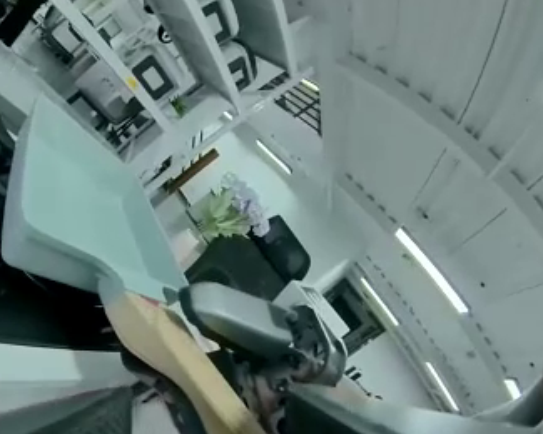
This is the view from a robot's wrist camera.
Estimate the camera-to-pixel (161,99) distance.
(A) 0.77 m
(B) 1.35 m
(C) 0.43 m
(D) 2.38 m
(B) 1.35 m
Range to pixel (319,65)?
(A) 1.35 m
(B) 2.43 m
(B) 2.43 m
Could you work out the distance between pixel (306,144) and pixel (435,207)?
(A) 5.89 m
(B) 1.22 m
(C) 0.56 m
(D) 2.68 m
(D) 2.68 m
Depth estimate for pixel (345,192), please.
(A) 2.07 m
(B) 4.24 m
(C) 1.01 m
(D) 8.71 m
(B) 4.24 m
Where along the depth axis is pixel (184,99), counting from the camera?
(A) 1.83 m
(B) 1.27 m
(A) 1.83 m
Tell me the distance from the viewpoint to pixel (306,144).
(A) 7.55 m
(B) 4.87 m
(B) 4.87 m
